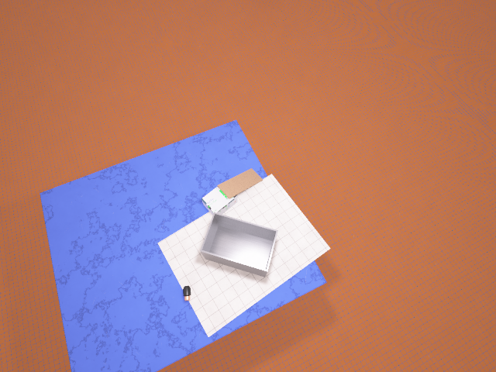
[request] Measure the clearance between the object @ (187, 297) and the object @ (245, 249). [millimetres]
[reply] About 86 millimeters
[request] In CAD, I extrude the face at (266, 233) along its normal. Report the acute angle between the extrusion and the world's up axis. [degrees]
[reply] About 90 deg
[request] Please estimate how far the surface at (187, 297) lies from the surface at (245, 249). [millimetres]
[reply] About 207 millimeters
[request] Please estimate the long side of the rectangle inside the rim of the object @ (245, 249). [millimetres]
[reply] About 175 millimeters
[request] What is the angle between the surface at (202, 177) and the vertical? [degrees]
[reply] About 90 deg
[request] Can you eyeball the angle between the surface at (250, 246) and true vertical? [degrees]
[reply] About 90 deg
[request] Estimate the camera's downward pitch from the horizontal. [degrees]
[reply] About 65 deg
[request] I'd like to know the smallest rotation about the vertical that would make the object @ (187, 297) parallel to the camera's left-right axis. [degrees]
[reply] About 83 deg
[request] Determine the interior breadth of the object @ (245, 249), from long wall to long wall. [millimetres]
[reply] About 104 millimeters
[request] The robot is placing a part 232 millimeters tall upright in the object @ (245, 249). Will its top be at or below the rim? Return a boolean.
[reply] False
